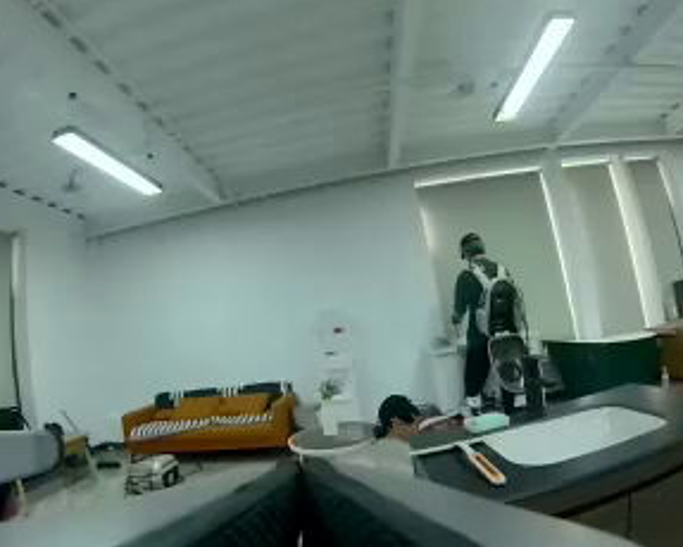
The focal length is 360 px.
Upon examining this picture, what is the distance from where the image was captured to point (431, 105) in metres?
3.148

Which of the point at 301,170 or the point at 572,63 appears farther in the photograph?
the point at 301,170

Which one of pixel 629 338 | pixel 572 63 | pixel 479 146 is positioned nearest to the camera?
pixel 572 63

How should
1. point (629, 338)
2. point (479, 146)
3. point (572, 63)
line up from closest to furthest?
point (572, 63), point (629, 338), point (479, 146)

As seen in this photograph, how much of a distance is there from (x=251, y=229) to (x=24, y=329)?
109.50 inches

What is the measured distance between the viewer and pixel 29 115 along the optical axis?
2013mm

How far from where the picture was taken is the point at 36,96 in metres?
1.866

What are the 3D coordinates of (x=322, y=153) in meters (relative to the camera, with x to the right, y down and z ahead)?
(-0.190, -1.288, 3.730)

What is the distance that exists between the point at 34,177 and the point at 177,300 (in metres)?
2.093

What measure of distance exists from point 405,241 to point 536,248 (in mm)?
1562

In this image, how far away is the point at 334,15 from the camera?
6.388 feet

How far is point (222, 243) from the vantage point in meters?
4.029

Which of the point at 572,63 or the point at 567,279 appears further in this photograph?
the point at 567,279

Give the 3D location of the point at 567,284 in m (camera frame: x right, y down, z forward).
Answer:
(2.645, 0.113, 3.892)

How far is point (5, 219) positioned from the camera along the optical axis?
2836mm

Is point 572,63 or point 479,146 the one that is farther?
point 479,146

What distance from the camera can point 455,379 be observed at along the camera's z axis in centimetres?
321.2

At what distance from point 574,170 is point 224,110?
4.083 metres

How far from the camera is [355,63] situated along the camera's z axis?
7.963 feet

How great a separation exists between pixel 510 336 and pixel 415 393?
4.475ft

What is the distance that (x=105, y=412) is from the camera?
3.762 meters

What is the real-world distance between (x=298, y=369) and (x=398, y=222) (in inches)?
77.33

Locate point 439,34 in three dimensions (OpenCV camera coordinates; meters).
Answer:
(0.708, -1.664, 2.237)
